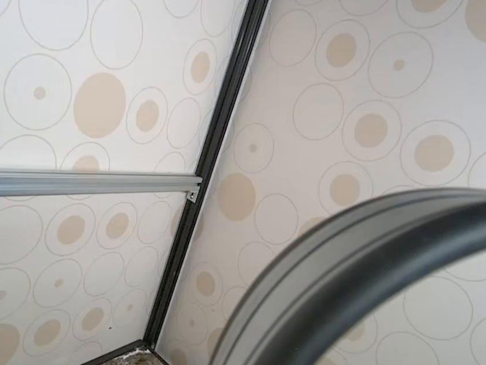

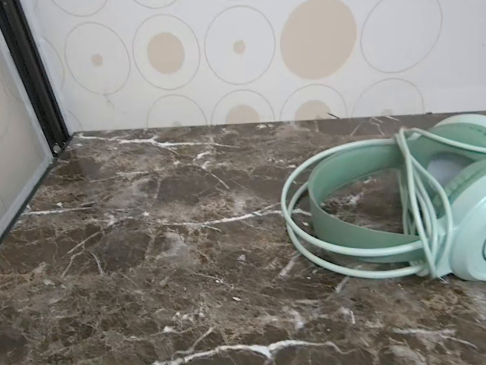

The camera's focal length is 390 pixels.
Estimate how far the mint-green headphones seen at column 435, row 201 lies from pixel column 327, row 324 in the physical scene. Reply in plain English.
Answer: Straight line: 13.3 centimetres.
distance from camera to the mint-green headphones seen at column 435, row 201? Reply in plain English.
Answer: Around 34.5 centimetres.
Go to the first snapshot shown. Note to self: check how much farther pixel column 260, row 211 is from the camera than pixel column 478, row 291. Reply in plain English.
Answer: Looks like 20.5 centimetres.
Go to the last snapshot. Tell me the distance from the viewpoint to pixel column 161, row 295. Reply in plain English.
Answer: It's 36.9 centimetres away.
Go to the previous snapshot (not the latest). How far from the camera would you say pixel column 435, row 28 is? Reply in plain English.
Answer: I'd say 71.1 centimetres.
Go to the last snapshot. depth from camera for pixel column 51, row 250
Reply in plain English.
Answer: Maybe 42.4 centimetres.
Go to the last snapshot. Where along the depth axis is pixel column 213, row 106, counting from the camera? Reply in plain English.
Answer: Roughly 64.6 centimetres.
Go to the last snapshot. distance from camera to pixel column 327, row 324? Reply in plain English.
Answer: Pixel column 327, row 324 sits about 33.8 centimetres away.
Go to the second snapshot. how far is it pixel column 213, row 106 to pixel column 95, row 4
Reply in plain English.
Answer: Looks like 22.0 centimetres.
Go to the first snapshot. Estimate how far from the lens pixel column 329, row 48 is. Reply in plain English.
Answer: Roughly 80.7 centimetres.
